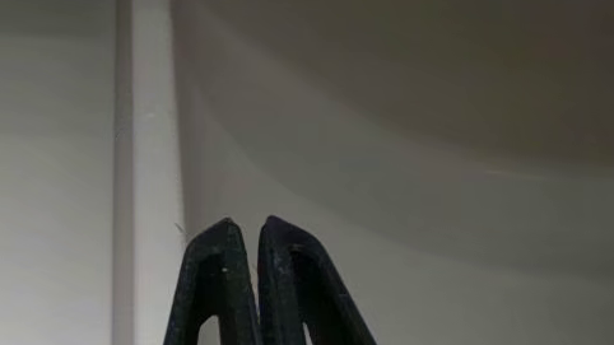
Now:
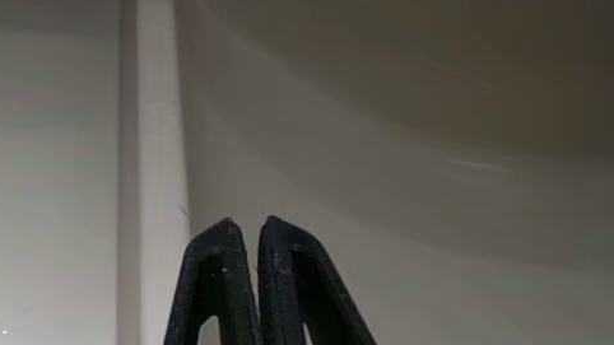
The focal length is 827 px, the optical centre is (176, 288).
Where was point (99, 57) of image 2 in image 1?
[95, 61]
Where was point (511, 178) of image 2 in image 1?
[517, 183]
